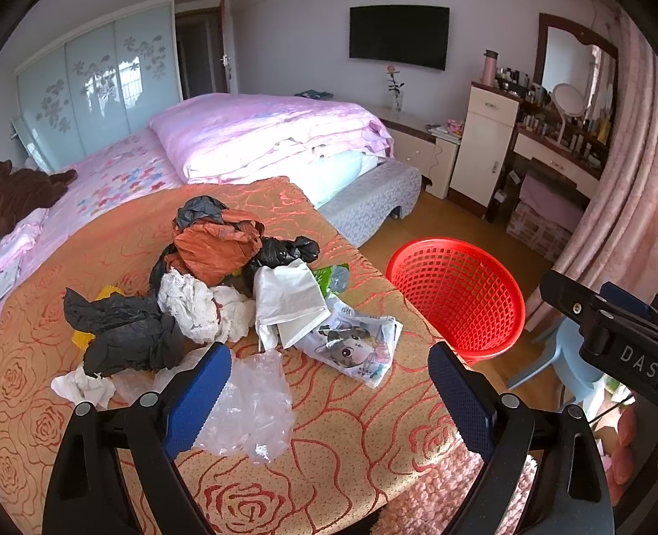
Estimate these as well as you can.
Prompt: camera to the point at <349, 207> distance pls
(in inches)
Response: roughly 38.5 inches

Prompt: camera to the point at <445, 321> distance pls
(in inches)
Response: roughly 18.2 inches

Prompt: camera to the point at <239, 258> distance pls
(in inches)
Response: roughly 8.4 inches

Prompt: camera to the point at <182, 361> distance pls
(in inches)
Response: roughly 5.7 inches

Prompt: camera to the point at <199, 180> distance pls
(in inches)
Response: roughly 25.4 inches

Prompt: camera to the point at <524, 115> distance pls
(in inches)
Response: roughly 38.6 inches

